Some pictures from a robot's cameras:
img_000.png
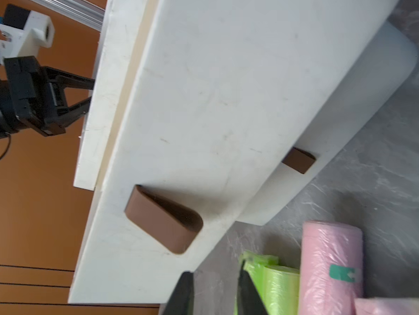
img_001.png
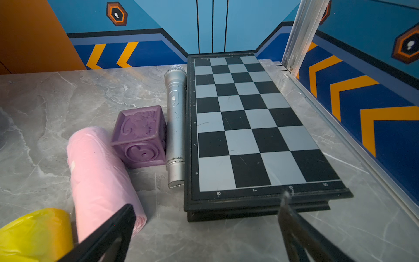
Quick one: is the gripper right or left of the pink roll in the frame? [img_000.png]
left
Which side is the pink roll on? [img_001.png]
left
